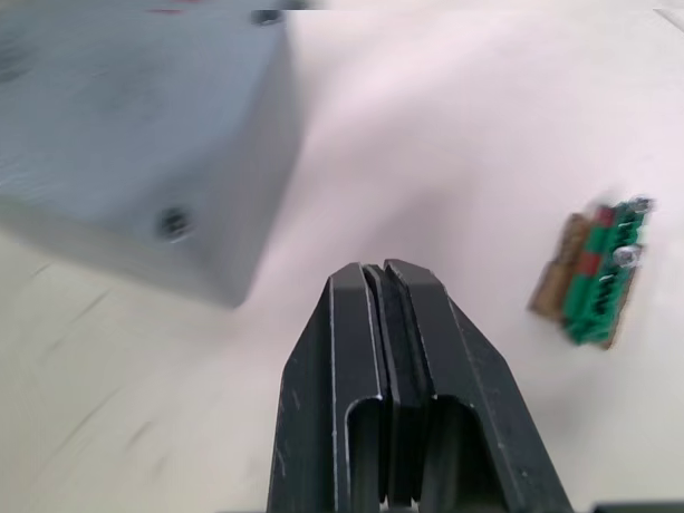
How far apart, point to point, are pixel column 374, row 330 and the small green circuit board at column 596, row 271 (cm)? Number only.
9.8

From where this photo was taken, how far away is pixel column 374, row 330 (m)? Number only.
0.068

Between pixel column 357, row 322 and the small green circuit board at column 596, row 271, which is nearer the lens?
pixel column 357, row 322

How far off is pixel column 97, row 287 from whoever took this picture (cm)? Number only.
13.7

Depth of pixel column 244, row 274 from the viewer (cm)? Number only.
13.6

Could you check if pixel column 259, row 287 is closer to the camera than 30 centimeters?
yes

